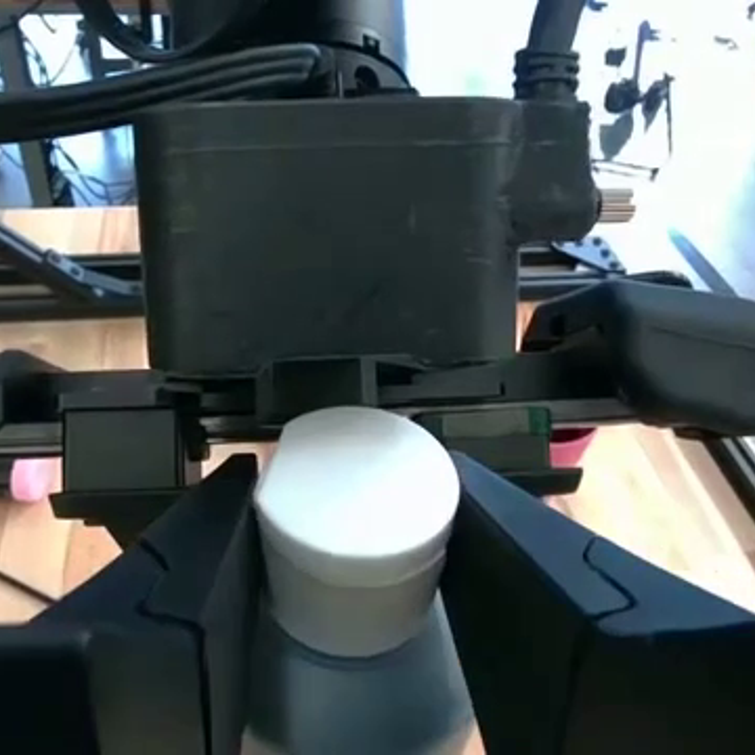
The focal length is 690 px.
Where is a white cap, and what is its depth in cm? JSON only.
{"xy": [361, 485], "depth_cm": 8.6}
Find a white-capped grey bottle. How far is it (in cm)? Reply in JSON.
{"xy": [361, 693], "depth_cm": 8.9}
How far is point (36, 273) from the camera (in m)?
0.587
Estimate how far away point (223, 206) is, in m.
0.082
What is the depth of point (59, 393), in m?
0.143
